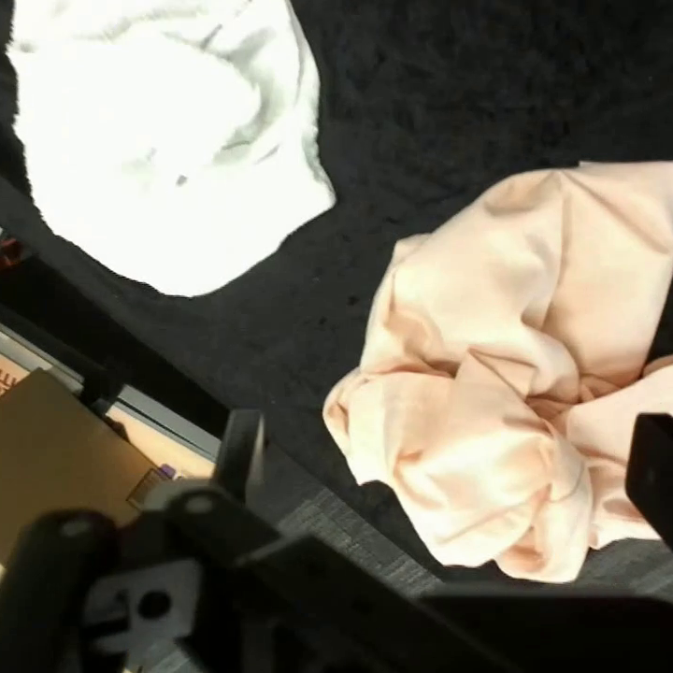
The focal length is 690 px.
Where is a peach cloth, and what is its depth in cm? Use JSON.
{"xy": [484, 408], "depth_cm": 36.2}
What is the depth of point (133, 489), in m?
0.916
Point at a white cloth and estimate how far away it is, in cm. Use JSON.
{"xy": [168, 85], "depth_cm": 34.3}
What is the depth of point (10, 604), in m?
0.090
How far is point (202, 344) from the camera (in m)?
0.474
